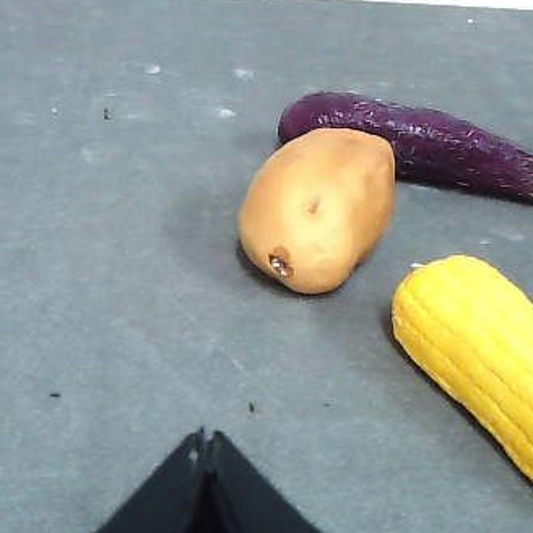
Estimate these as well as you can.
Out of the eggplant near <441, 150> and the potato near <320, 195>, the one further from the camera is the eggplant.
To grasp the potato near <320, 195>, the gripper must open about 2.4 in.
